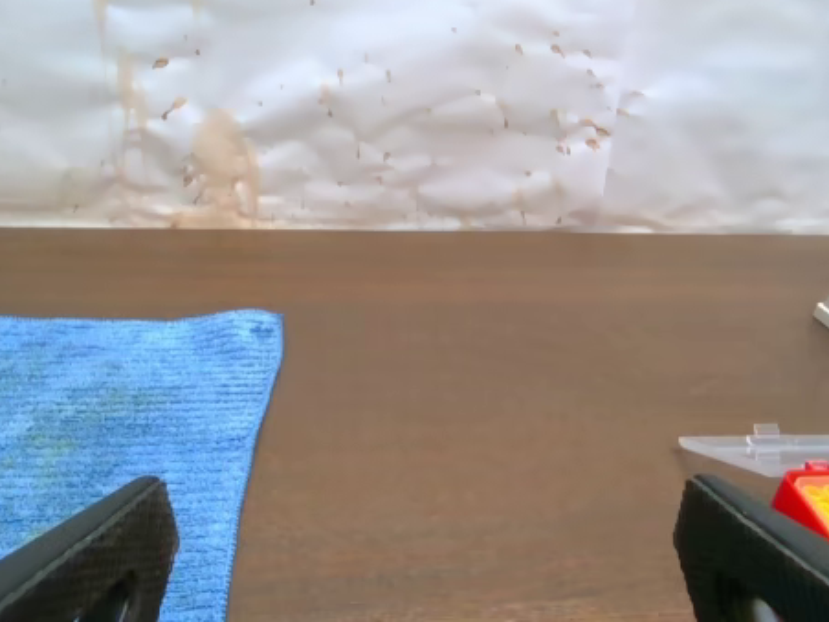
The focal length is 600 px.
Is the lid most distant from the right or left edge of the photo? Left.
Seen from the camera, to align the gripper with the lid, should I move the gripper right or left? Right.
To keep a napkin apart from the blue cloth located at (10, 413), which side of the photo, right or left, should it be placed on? Right.
